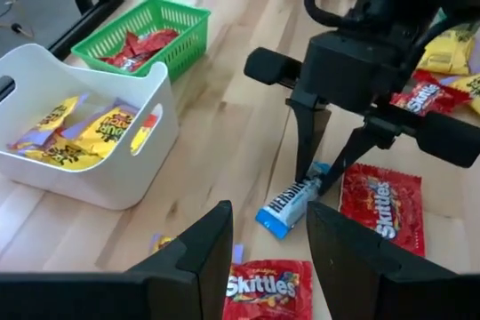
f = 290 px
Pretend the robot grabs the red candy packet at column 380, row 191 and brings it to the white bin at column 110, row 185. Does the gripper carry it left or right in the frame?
left
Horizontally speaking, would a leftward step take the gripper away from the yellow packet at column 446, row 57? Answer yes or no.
yes
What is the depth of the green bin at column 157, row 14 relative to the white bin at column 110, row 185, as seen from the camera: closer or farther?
farther
